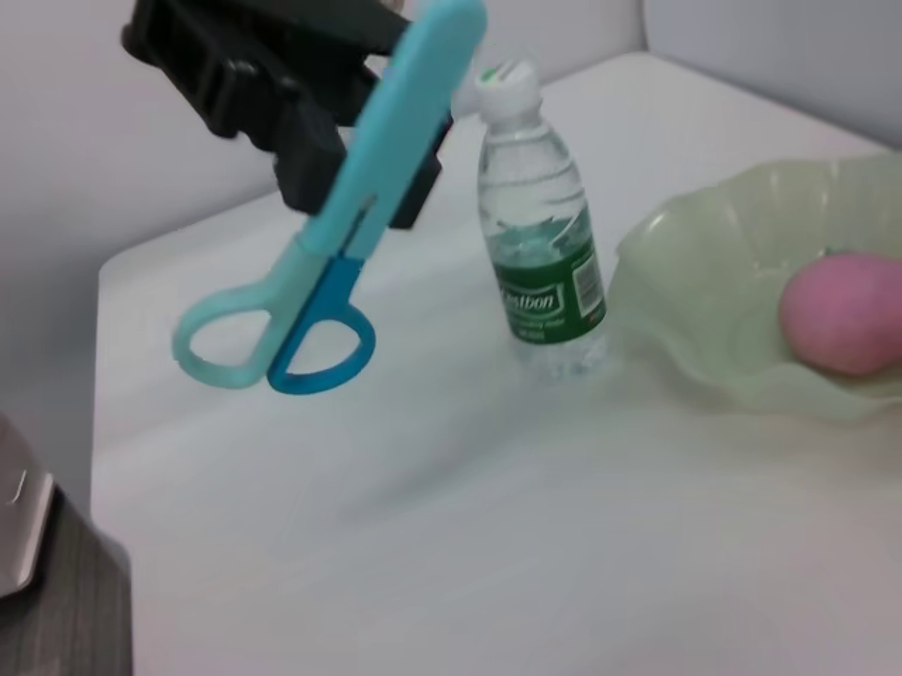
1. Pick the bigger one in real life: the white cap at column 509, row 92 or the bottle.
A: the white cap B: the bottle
B
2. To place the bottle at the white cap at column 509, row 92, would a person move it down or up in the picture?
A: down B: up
B
